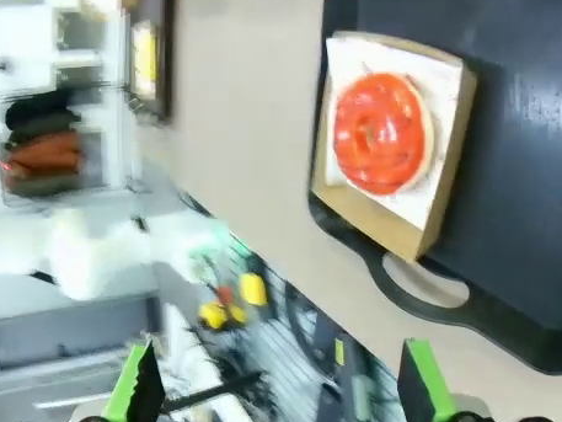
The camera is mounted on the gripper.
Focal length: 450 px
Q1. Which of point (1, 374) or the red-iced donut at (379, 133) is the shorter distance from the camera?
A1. the red-iced donut at (379, 133)

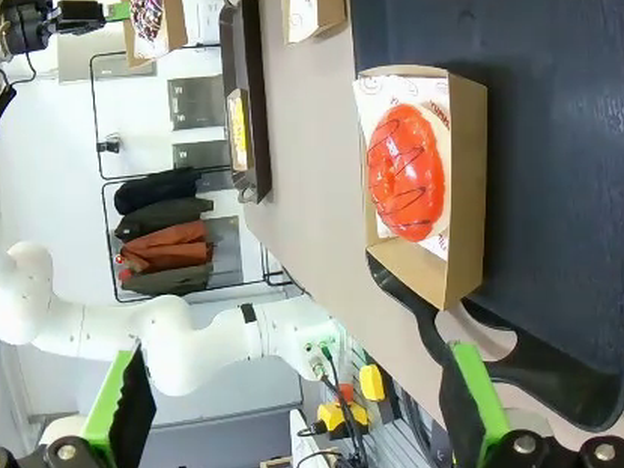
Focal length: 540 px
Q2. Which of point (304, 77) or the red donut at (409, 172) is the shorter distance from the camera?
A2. the red donut at (409, 172)

